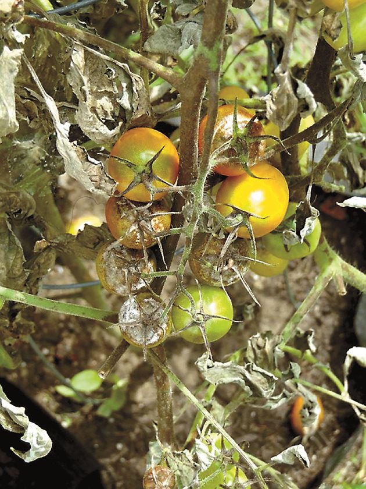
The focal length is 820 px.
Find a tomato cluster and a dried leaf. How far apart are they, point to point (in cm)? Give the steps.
Tomato cluster: pixel (137, 230), depth ≈ 40.1 cm
Dried leaf: pixel (74, 152), depth ≈ 36.9 cm
Gap across the image ≈ 4.4 cm
Depth gap = 40.1 - 36.9 = 3.2 cm
Total distance = √(gap across the image² + depth gap²) = √(4.4² + 3.2²) = 5.4 cm
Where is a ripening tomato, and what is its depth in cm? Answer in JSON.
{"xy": [255, 198], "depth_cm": 40.6}
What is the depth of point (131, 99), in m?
0.38
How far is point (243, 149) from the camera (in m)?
0.37
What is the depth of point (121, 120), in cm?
38.5
